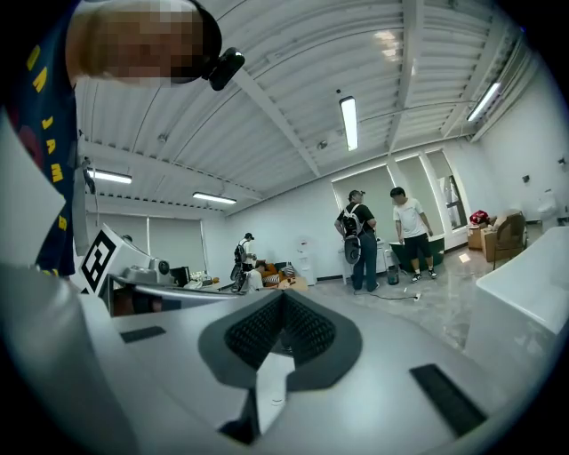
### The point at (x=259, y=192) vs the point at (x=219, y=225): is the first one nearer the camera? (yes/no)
Yes.

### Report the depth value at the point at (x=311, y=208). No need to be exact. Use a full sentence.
The camera depth at the point at (x=311, y=208) is 3.7 meters.

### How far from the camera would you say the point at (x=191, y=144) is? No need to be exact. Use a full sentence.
From the viewpoint of this photo, the point at (x=191, y=144) is 1.7 meters away.

